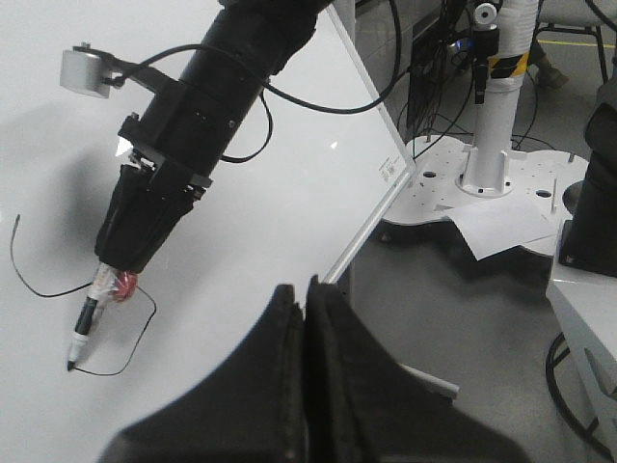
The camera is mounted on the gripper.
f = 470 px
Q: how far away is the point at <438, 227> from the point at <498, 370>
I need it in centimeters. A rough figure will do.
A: Estimated: 77 centimeters.
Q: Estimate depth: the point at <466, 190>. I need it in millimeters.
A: Estimated at 2111 millimeters.
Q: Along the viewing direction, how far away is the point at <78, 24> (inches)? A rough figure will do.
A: 17 inches, roughly.
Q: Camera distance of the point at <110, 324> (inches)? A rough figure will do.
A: 15 inches or so.
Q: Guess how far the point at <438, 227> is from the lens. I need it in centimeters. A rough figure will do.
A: About 208 centimeters.
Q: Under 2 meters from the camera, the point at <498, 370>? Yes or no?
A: Yes
